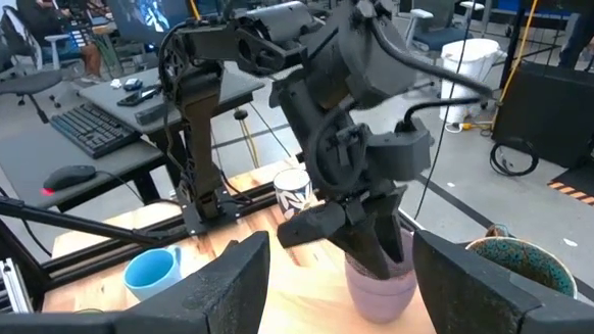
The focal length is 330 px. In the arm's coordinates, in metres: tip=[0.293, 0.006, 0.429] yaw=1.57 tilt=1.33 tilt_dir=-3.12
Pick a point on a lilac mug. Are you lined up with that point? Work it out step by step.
Lilac mug: at (378, 284)
Where the gripper would land if lowered straight down: below the picture
Error right in the picture ~ 0.036 m
Error up in the picture ~ 0.146 m
Picture right, in the arm's axes = (cos(yaw), sin(yaw)) = (cos(1.57), sin(1.57)) = (0.001, 1.000)
Picture up, in the arm's axes = (-sin(yaw), cos(yaw)) = (-1.000, 0.001)
Move = error right * picture right + error up * picture up = 0.036 * (0.001, 1.000) + 0.146 * (-1.000, 0.001) = (-0.146, 0.036) m
Goal = tip + move = (0.293, 0.006) + (-0.146, 0.036) = (0.147, 0.042) m
Length of the move = sqrt((-0.146)**2 + 0.036**2) = 0.150 m
Lined up (within 0.02 m)? 0.150 >= 0.02, so no
